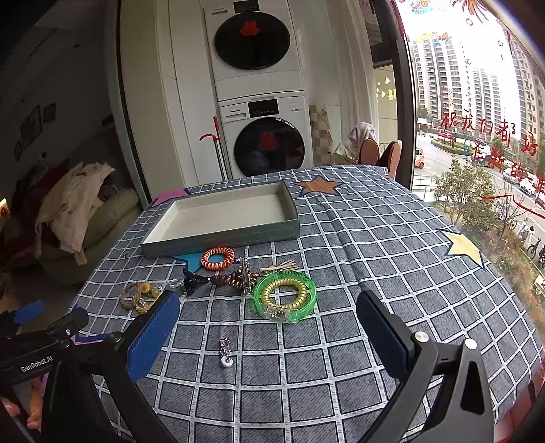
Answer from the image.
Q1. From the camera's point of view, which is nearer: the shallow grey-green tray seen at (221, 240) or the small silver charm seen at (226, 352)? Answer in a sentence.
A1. The small silver charm is in front.

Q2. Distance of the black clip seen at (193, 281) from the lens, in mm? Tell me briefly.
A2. 272 millimeters.

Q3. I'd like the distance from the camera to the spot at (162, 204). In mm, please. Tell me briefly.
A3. Somewhere near 598 millimeters.

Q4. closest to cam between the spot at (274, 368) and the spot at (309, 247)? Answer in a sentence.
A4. The spot at (274, 368) is nearer the lens.

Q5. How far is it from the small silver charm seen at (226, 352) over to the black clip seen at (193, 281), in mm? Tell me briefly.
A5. Close to 117 millimeters.

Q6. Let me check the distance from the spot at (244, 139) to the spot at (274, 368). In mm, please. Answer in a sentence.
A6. My estimate is 1395 millimeters.

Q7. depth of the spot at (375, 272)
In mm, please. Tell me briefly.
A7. Looks like 251 millimeters.

